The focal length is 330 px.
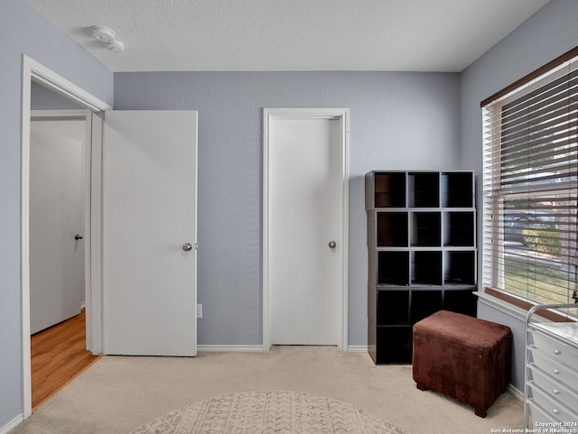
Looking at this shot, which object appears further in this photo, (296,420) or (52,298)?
(52,298)

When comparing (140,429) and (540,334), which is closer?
(140,429)

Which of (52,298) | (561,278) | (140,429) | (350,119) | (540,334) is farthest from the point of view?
(52,298)

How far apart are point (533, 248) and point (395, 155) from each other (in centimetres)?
127

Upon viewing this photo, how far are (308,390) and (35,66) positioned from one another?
9.04 ft

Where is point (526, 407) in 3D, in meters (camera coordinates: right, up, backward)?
(1.18, -0.95, -1.63)

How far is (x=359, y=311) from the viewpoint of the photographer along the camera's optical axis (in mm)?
2939

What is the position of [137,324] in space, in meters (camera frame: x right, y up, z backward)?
(-1.29, -0.92, -2.80)

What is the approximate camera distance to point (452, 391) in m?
2.12

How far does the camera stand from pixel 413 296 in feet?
9.36

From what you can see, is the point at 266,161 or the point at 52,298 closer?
the point at 266,161

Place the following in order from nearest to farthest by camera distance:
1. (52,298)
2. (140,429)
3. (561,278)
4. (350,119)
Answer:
1. (140,429)
2. (561,278)
3. (350,119)
4. (52,298)

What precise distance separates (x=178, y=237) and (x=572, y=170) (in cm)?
273

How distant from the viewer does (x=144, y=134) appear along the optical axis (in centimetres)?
277

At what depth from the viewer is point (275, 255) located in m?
3.04

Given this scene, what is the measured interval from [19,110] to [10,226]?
68cm

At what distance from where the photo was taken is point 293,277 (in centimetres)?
305

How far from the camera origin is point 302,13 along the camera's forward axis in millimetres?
2078

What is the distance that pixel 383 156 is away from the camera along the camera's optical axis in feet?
9.62

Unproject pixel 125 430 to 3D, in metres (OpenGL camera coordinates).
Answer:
(-0.92, -1.21, -1.86)

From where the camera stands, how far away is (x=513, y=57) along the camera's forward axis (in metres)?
2.26

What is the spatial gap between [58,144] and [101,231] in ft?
5.39

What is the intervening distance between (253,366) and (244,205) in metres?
1.35
